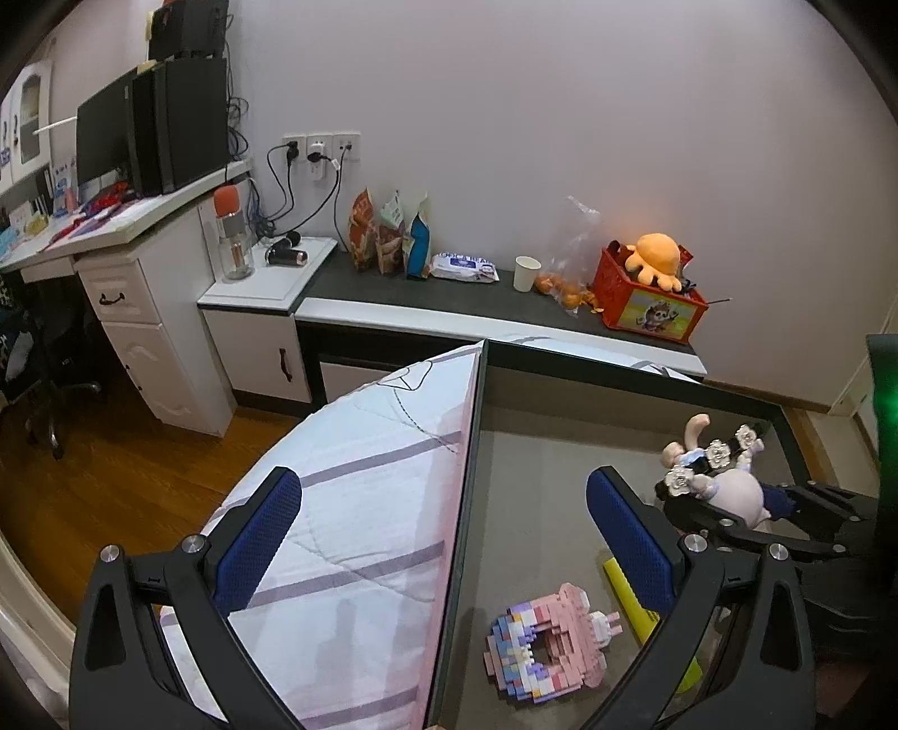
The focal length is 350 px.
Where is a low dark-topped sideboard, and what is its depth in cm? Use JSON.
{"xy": [449, 298], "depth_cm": 90.6}
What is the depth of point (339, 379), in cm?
94.4
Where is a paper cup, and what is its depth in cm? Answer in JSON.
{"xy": [526, 274], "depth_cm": 94.8}
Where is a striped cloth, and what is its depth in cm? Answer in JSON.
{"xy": [360, 494], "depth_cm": 18.2}
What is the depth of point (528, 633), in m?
0.11
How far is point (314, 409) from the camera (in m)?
1.05
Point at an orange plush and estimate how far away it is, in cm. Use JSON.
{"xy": [654, 281], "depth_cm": 82.1}
